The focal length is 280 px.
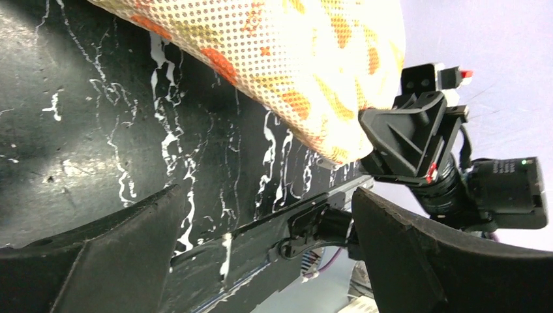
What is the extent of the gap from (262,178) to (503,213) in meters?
0.261

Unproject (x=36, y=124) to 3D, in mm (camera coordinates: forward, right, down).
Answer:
(160, -135, -20)

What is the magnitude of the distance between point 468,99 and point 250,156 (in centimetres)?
50.6

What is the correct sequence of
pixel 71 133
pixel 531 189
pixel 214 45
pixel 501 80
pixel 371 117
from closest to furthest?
pixel 214 45, pixel 71 133, pixel 371 117, pixel 531 189, pixel 501 80

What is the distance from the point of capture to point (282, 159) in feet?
1.235

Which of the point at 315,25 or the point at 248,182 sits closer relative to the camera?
the point at 315,25

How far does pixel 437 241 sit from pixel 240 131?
244mm

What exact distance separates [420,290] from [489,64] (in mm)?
637

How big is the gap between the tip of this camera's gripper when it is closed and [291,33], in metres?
0.091

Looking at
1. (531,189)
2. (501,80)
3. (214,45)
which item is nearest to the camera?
(214,45)

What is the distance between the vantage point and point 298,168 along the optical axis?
41.6 centimetres

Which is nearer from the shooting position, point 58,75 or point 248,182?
point 58,75

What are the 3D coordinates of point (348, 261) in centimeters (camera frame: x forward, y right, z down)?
(68.9, 18.9, 25.0)

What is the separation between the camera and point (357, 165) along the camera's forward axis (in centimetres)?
62.4

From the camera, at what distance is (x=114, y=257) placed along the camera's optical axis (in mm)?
85

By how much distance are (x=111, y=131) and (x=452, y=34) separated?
0.657 meters

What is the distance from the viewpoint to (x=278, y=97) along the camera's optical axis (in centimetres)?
16.7

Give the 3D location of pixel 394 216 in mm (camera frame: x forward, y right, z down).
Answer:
(101, 44, 21)

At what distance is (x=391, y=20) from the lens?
0.231 metres

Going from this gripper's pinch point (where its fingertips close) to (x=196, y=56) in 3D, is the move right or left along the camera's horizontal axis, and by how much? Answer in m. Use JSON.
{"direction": "left", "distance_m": 0.040}

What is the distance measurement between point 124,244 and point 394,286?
94mm

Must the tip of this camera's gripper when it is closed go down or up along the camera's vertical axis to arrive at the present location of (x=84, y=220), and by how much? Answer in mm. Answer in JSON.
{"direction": "down", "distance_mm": 24}

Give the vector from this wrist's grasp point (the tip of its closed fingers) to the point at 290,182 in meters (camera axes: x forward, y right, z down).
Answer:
(0.252, 0.030, 0.016)

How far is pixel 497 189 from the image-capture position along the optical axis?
0.277 meters

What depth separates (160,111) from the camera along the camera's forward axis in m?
0.222

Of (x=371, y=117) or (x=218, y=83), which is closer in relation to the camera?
(x=371, y=117)

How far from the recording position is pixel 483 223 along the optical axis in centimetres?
30.2
